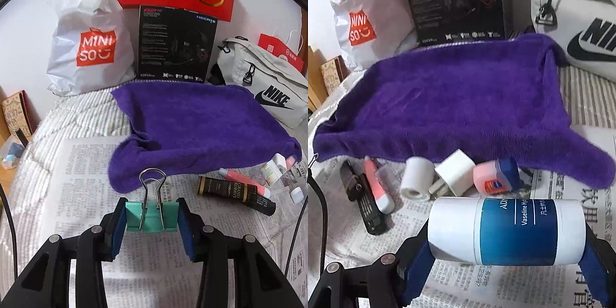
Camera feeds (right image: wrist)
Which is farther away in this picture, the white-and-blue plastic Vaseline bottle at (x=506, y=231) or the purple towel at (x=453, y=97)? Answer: purple towel
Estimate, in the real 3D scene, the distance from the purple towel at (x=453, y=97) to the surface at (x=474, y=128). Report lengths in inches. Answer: 4.4
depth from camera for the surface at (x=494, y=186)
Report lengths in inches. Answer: 6.2
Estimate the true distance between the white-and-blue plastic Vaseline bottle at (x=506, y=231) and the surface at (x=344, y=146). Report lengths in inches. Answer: 9.9
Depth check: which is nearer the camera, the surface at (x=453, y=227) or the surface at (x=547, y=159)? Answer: surface at (x=453, y=227)
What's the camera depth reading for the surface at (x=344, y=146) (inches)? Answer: 9.8
